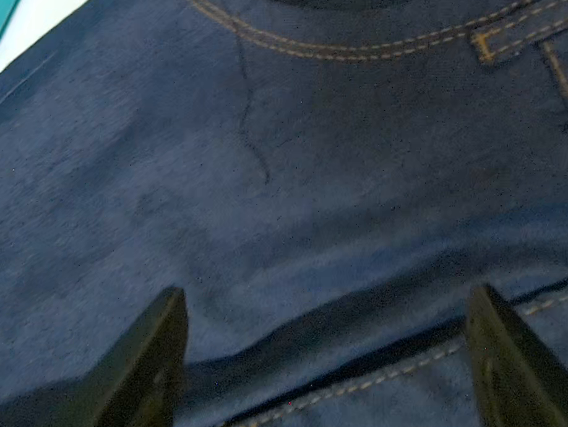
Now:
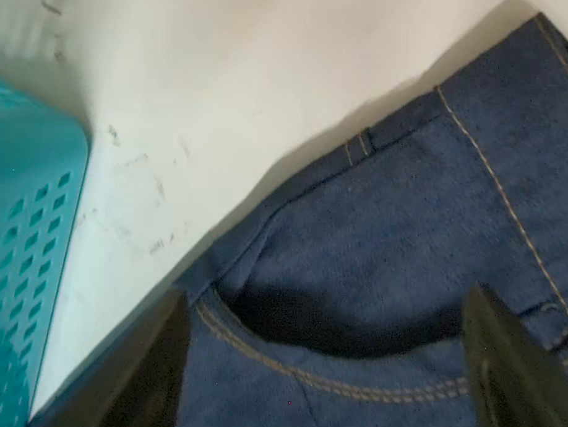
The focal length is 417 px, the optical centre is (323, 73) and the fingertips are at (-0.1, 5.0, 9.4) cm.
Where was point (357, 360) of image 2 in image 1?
[300, 7]
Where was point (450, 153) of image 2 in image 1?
out of view
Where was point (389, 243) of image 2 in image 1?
out of view
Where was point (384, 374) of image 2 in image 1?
[324, 23]
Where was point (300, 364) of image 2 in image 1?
[245, 12]
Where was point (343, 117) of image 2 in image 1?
out of view
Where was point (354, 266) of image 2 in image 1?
out of view
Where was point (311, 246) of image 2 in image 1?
out of view
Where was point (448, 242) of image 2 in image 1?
out of view
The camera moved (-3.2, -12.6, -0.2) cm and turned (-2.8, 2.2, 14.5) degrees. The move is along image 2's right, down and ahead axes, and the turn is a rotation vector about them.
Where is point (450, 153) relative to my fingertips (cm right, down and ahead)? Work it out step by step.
In image 1: out of view, so can't triangulate
Depth by eye ≈ 15.0 cm
Right of the camera ≈ 4.6 cm
Down from the camera ≈ 2.7 cm
Offset = (right, down, depth) - fingertips = (4.6, 2.7, 15.0) - (-0.1, 5.0, 9.4) = (4.7, -2.3, 5.6) cm
Between the fingers? no
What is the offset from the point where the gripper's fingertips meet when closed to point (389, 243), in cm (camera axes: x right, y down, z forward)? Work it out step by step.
In image 1: out of view, so can't triangulate
Depth by eye ≈ 15.9 cm
Right of the camera ≈ 2.5 cm
Down from the camera ≈ 6.1 cm
Offset = (right, down, depth) - fingertips = (2.5, 6.1, 15.9) - (-0.1, 5.0, 9.4) = (2.6, 1.1, 6.5) cm
Between the fingers? no
